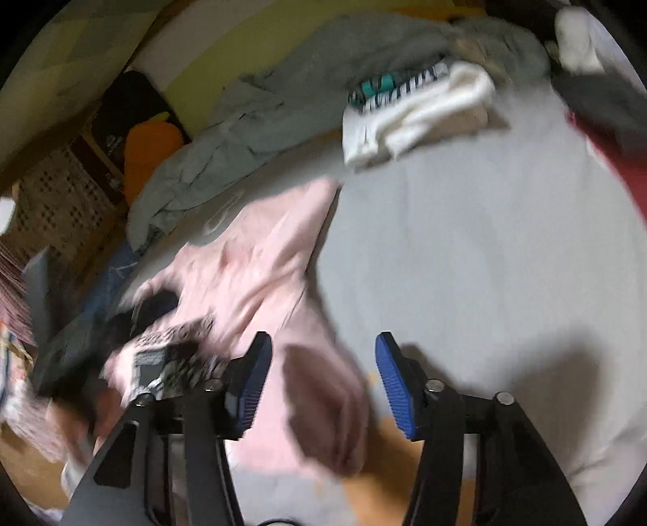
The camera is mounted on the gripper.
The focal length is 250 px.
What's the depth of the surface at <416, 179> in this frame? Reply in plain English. From the lens, the surface at <416, 179> is about 8.6 inches away.
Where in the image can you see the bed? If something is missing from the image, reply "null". <465, 243>
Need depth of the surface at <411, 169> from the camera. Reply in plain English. The camera's distance to the surface at <411, 169> comes out to 9.1 inches.
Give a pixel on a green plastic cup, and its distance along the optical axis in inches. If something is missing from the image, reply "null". null
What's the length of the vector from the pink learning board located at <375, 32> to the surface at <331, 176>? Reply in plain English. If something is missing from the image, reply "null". null
